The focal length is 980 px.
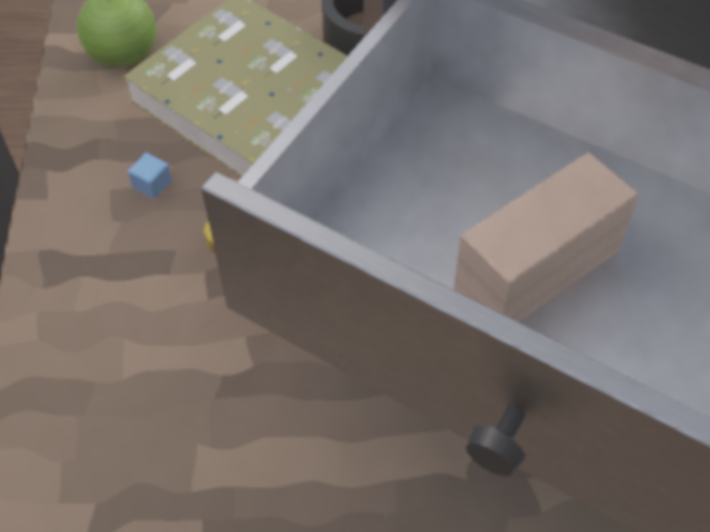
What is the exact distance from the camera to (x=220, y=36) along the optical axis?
33.77 inches

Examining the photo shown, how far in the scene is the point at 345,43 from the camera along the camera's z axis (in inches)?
33.43

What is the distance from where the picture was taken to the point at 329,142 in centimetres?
56.3

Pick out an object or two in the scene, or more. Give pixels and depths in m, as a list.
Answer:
- block [545, 238]: 0.520 m

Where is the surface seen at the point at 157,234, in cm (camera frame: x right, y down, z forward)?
(-15.7, -2.5, 77.3)

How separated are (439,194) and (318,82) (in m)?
0.26

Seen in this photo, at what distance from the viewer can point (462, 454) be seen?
0.67m

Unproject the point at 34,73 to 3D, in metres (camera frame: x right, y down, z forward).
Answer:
(-0.603, -0.362, 1.820)

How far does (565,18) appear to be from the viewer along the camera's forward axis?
518 millimetres

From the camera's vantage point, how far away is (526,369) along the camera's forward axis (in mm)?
432

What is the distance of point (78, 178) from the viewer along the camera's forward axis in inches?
31.76

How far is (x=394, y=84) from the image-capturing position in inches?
24.16
